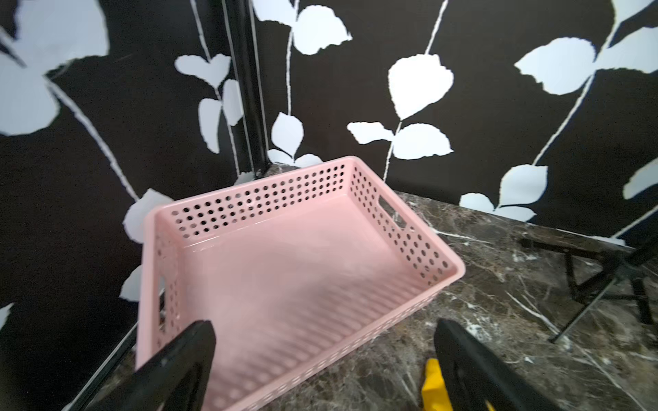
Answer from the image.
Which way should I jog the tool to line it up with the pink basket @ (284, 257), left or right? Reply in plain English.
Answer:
For alignment with the pink basket @ (284, 257), the direction of travel is left.
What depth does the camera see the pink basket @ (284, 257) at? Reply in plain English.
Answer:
From the lens, the pink basket @ (284, 257) is about 361mm away.
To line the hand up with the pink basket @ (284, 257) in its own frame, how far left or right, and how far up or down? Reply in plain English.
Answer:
To center the pink basket @ (284, 257) on the tool axis, the gripper moves 62mm to the left and 150mm down.
